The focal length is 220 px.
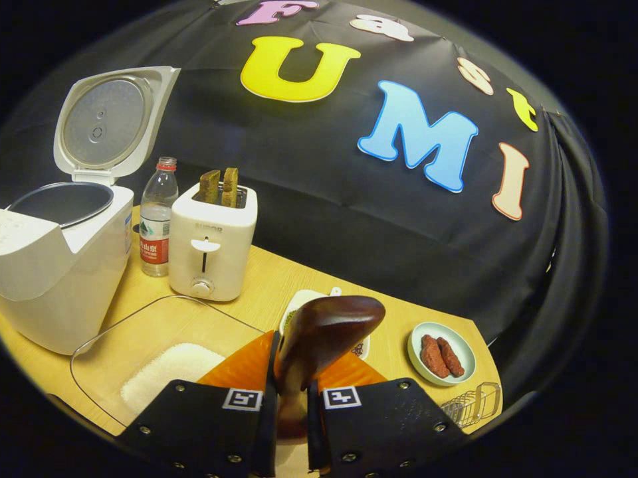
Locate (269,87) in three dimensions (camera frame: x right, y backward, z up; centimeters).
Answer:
(-11.4, -42.8, 47.0)

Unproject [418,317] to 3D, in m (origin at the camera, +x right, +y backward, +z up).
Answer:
(0.252, -0.456, -0.215)

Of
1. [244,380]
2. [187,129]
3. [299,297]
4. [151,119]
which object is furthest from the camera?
[187,129]

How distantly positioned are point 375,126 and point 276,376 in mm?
609

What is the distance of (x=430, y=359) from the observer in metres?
0.296

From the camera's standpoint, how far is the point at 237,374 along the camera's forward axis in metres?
0.077

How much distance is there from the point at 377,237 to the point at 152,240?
52.6 cm

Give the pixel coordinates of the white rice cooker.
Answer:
(56, 265)

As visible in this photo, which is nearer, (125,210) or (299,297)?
(125,210)

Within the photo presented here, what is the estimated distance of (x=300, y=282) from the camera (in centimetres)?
43.7

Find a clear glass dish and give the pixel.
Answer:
(128, 346)

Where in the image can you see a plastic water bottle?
[155, 219]

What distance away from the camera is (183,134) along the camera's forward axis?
460mm

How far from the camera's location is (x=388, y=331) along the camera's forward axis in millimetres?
373

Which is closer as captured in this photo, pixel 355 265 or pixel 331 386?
pixel 331 386

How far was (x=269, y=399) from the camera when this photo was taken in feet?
0.204

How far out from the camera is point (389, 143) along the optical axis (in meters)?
0.501

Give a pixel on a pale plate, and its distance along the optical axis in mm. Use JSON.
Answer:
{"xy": [440, 355], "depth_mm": 311}

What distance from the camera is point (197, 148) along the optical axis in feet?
1.584

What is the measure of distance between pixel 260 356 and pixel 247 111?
607mm

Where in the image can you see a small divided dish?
[307, 296]

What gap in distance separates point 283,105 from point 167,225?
0.453m

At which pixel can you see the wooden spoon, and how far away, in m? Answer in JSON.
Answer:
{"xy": [322, 332], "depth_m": 0.061}
